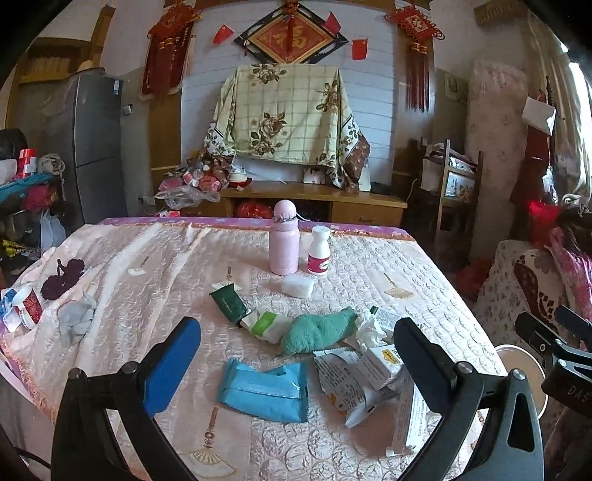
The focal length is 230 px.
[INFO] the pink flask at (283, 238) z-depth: 48 centimeters.
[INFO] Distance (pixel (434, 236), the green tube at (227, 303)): 142 centimeters.
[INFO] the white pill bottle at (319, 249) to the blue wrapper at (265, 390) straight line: 33 centimeters.
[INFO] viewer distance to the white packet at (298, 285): 45 centimeters.
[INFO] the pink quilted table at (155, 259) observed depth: 56 centimeters.
